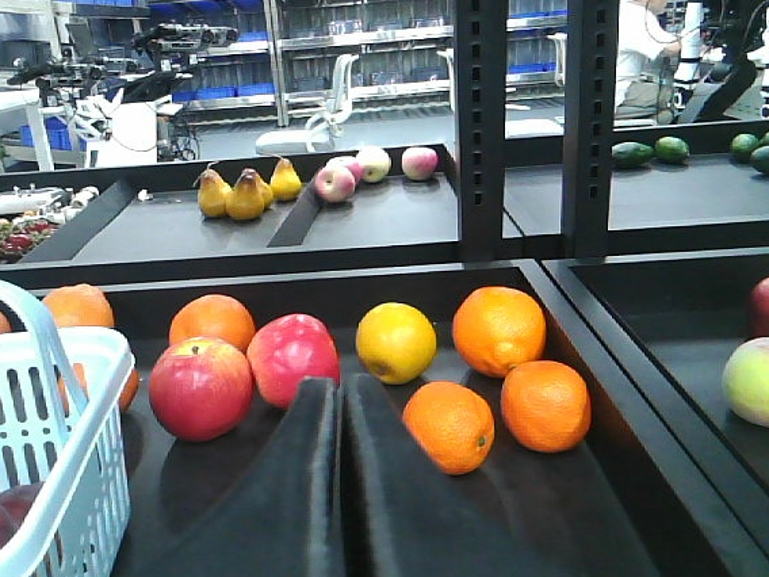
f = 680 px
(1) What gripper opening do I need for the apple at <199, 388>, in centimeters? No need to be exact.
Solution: Approximately 9 cm.
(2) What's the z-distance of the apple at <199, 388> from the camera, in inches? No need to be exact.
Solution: Approximately 23 in.
